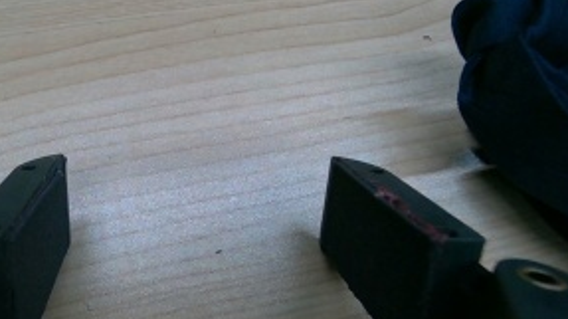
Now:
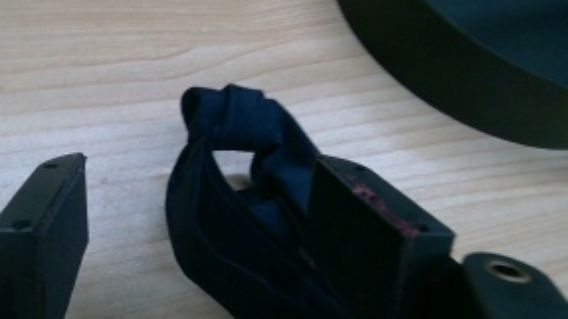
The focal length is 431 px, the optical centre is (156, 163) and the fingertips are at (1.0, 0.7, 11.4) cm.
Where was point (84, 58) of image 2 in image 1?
[289, 1]
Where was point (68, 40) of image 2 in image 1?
out of view
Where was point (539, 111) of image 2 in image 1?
out of view
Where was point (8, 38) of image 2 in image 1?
out of view
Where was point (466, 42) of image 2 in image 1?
out of view
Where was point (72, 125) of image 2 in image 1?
[297, 64]
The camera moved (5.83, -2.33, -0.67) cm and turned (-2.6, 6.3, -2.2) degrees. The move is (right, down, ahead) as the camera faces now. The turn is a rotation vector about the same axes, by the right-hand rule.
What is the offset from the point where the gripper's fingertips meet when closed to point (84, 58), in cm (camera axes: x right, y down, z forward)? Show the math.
Match in image 1: (289, 1)
Lens distortion: small
Corrected for the turn = (289, 1) rotated by (2.6, -6.3, 2.2) degrees = (247, -12)
Parallax in x = 247 − 84 = 163 px
Pixels from centre = 247 − 156 = 91 px
Depth = (focal length × move right − pixels from centre × move ahead) / parallax = (431 × 5.83 − 91 × (-0.67)) / 163 = (2512.73 − (-60.97)) / 163 = 2573.7 / 163 = 15.8 cm
Right of the camera = (x − centre x) × depth / focal length = (84 − 156) × 15.8 / 431 = -2.6 cm
Down from the camera = (y − centre y) × depth / focal length = (58 − 163) × 15.8 / 431 = -3.8 cm
From the fingertips = (right, down, depth) − fingertips = (-2.6, -3.8, 15.8) − (1.0, 0.7, 11.4) = (-3.6, -4.5, 4.4) cm
Between the fingers? no
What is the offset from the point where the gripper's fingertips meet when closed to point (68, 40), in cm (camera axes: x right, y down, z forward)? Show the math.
Match in image 1: out of view, so can't triangulate
Depth ≈ 16.0 cm
Right of the camera = (x − centre x) × depth / focal length = (68 − 156) × 16.0 / 431 = -3.3 cm
Down from the camera = (y − centre y) × depth / focal length = (40 − 163) × 16.0 / 431 = -4.6 cm
From the fingertips = (right, down, depth) − fingertips = (-3.3, -4.6, 16.0) − (1.0, 0.7, 11.4) = (-4.3, -5.3, 4.6) cm
Between the fingers? no
